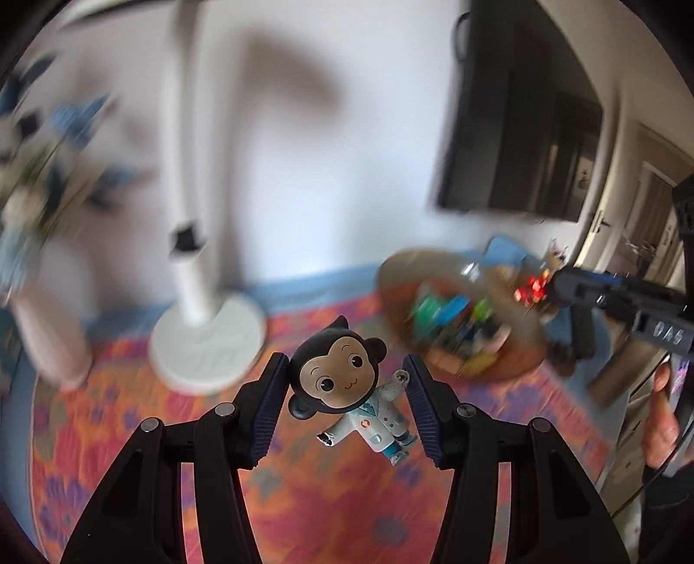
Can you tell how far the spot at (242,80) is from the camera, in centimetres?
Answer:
23.5
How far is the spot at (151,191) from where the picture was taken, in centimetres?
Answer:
26.0
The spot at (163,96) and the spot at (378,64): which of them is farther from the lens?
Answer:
spot at (378,64)
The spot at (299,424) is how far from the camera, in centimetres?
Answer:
24.3
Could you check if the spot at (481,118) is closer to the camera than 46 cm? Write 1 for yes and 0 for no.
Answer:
1
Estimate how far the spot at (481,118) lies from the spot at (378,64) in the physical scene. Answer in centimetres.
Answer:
17.3
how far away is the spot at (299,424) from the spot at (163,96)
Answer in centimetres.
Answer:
34.6
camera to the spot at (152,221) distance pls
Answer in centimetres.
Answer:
28.3
